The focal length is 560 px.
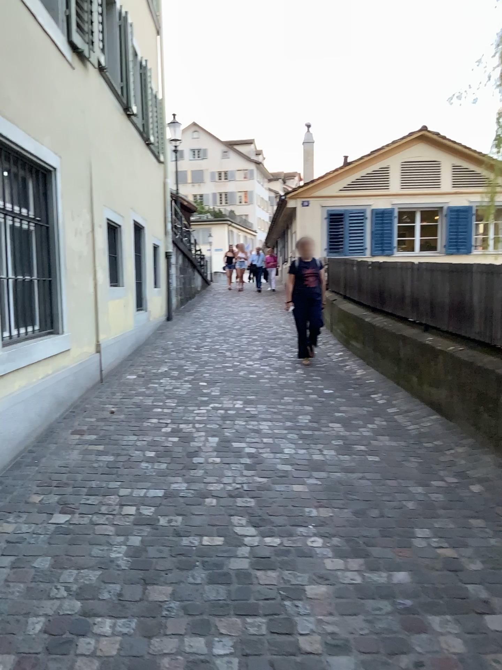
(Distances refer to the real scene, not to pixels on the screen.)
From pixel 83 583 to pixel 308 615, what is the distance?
927 millimetres

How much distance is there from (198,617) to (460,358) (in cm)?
295

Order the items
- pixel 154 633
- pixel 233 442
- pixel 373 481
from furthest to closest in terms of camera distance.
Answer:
pixel 233 442, pixel 373 481, pixel 154 633

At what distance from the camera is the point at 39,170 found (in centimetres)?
449

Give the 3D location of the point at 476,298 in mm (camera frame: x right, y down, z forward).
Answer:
(1743, -226, 4297)

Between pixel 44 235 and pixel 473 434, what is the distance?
12.1ft

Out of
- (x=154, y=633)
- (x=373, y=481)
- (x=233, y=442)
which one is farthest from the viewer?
(x=233, y=442)

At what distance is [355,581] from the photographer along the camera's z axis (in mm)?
2389

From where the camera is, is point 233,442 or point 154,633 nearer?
point 154,633

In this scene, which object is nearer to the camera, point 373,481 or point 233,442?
point 373,481

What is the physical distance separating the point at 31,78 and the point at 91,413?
265 centimetres

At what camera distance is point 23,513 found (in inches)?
114

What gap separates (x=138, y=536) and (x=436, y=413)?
9.67 ft

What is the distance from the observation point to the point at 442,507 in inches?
122

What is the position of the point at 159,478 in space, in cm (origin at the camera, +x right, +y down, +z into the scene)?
(-54, 91, 336)

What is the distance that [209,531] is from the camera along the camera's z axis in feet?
9.06

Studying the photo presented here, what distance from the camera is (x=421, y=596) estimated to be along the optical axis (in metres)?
2.30

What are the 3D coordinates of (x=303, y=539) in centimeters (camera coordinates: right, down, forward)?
(26, 103, 272)

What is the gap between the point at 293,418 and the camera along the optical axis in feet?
15.3

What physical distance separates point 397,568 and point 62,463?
6.99 feet

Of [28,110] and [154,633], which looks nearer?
[154,633]

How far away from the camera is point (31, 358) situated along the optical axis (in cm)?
409

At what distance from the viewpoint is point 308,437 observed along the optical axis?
13.9 feet
